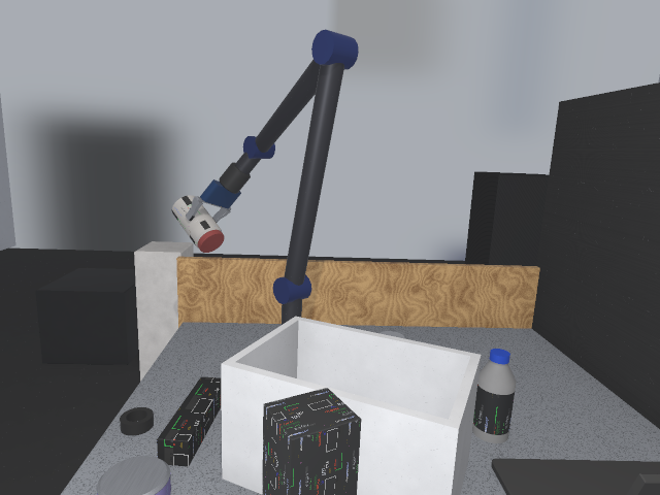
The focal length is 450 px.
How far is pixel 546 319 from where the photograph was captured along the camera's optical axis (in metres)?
1.153

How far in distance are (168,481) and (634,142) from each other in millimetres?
967

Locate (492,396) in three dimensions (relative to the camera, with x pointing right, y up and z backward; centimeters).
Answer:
(25.4, -23.3, -71.0)

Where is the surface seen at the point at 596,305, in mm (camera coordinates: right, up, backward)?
(562, -123, -958)

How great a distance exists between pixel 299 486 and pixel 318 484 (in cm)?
2.1

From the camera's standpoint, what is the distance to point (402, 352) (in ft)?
2.238

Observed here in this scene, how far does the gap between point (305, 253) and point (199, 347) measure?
0.356 metres

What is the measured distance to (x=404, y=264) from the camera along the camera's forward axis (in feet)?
3.827

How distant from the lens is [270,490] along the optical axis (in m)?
0.469

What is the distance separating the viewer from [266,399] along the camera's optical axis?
1.856ft

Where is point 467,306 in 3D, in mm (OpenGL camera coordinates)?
(364, -157, -1200)

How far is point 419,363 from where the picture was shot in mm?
674

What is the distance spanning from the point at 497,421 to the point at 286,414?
41.8 centimetres

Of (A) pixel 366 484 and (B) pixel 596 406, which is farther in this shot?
(B) pixel 596 406

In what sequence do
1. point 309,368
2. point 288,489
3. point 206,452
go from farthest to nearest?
point 309,368 → point 206,452 → point 288,489

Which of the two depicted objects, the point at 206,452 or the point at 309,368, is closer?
the point at 206,452

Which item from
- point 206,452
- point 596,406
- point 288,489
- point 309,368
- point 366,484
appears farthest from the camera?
point 596,406

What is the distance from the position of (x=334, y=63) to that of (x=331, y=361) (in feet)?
1.613

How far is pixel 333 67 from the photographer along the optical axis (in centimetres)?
75.9

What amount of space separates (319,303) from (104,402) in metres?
1.451

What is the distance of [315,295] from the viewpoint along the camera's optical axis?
1.171 metres

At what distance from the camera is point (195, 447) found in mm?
665

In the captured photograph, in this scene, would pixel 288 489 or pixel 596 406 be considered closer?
pixel 288 489
